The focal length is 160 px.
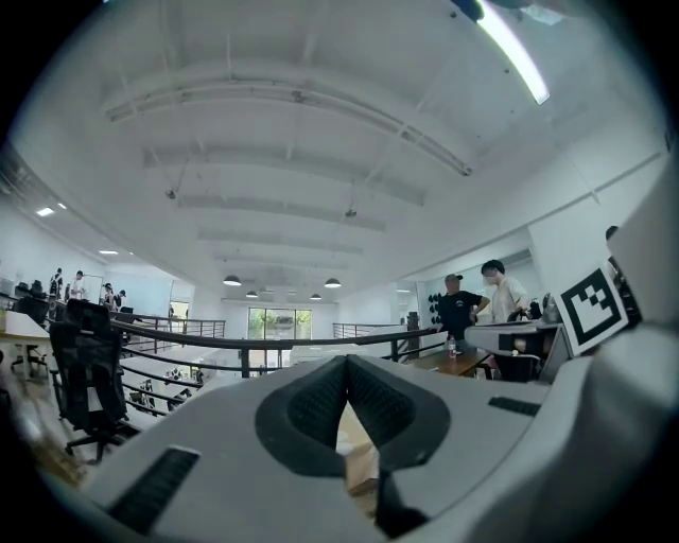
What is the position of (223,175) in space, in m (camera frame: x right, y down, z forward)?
(-2.207, -1.821, 2.288)

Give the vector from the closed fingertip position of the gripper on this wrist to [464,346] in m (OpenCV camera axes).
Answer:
(1.412, 0.799, 1.402)

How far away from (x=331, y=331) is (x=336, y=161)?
6.244 meters

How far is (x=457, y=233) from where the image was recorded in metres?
2.329

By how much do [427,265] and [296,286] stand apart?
534.2cm

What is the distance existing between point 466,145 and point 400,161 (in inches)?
41.08

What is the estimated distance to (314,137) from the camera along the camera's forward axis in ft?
6.062

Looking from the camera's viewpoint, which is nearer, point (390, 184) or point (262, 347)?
point (262, 347)

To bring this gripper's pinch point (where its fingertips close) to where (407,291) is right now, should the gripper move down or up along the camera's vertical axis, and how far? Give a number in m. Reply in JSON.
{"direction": "down", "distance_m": 0.556}

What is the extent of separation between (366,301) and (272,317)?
12.913 feet

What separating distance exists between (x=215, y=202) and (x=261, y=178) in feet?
4.575

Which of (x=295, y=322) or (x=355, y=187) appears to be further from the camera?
(x=295, y=322)

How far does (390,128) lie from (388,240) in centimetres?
287.1

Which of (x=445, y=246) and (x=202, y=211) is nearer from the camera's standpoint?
(x=445, y=246)

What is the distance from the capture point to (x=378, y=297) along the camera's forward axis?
4987mm

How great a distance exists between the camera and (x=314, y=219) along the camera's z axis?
3685mm

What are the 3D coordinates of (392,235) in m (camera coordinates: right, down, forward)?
(1.312, -0.997, 4.083)

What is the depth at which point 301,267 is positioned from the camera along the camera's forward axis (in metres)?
6.056

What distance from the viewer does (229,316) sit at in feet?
19.248

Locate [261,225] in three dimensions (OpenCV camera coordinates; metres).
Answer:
(-2.180, -1.300, 3.954)

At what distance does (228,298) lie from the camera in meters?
5.940

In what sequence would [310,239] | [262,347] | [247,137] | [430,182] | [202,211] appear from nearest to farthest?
[262,347], [247,137], [430,182], [202,211], [310,239]

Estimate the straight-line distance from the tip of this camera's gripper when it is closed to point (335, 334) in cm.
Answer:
717.6

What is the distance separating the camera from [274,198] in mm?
3133

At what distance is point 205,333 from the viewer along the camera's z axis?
4.560m

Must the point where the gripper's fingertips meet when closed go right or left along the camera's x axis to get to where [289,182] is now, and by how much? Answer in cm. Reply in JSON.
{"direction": "left", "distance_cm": 102.8}

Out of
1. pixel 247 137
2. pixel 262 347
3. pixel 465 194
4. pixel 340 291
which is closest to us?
pixel 262 347
